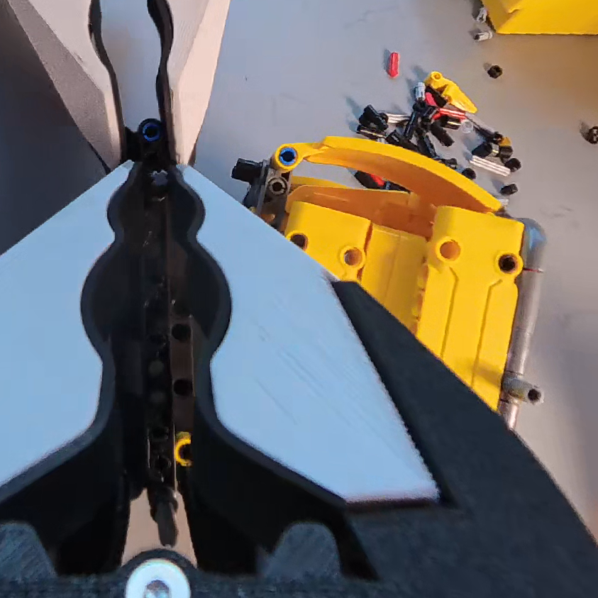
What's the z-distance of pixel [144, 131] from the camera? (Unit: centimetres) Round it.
14 cm

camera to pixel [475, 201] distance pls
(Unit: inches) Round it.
7 in

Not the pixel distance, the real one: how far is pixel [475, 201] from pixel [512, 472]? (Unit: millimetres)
114 mm

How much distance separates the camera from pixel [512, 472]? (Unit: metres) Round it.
0.08 m

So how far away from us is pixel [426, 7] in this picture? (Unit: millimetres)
375 mm

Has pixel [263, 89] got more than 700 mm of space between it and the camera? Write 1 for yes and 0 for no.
0

